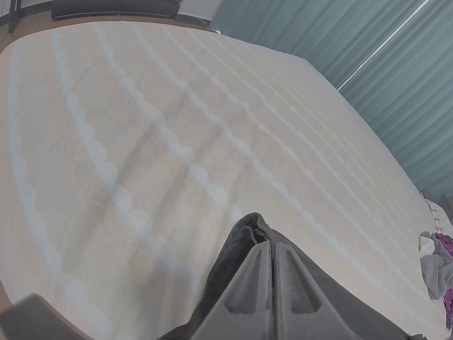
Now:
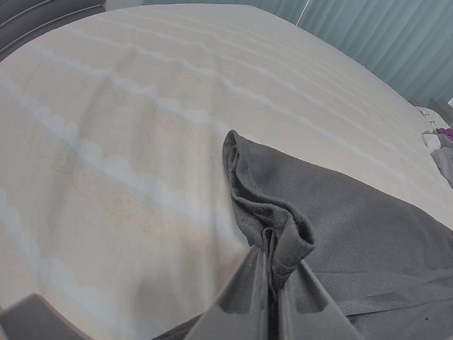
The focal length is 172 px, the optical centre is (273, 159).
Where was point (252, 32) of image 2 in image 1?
[296, 98]
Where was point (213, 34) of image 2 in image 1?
[260, 94]
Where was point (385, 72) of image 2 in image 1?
[407, 158]
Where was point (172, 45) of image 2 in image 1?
[220, 100]
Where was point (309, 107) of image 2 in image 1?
[317, 202]
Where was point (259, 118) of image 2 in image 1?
[269, 207]
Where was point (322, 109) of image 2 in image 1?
[329, 205]
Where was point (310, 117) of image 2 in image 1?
[313, 213]
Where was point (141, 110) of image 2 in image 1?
[174, 172]
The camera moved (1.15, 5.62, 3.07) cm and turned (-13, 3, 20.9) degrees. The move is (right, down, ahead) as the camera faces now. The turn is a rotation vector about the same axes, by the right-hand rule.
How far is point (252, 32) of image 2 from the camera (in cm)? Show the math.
In image 1: (296, 98)
Lens distortion: too large to triangulate
Depth ≈ 40.1 cm
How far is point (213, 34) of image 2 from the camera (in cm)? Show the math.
In image 1: (260, 94)
Lens distortion: too large to triangulate
Depth ≈ 28.8 cm
